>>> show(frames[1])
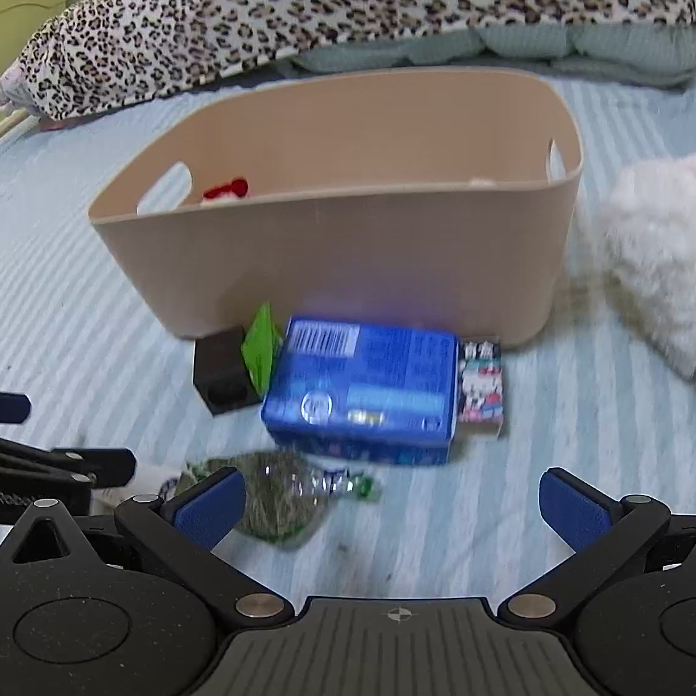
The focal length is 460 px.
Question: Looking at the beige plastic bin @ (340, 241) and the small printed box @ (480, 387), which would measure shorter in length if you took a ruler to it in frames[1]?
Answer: small printed box

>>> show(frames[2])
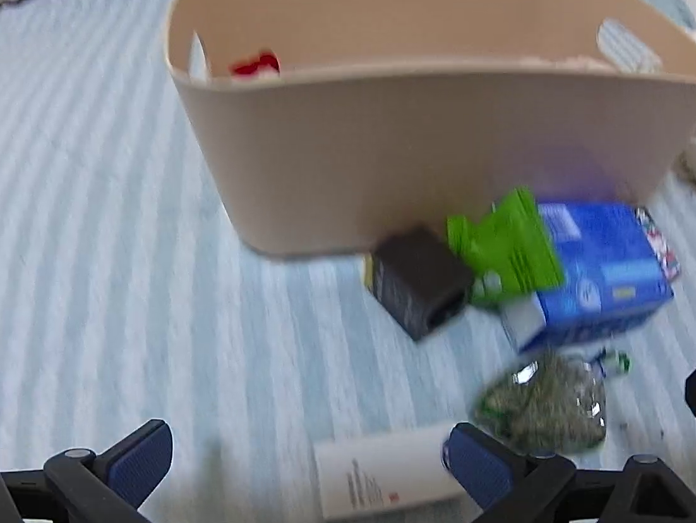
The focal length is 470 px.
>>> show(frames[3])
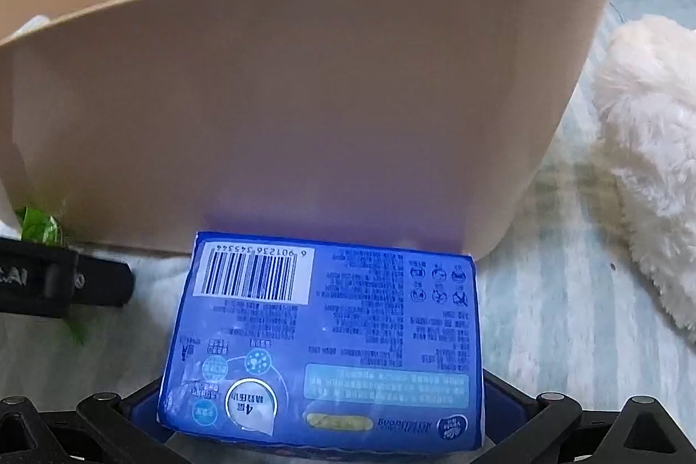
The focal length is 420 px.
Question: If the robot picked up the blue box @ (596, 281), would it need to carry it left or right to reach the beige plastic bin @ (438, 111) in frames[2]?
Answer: left

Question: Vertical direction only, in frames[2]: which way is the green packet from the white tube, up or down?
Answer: up

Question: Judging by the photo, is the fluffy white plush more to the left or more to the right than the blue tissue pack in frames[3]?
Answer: right

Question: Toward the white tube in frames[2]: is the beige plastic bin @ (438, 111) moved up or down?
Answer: down

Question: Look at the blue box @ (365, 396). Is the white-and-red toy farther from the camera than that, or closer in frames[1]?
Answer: farther

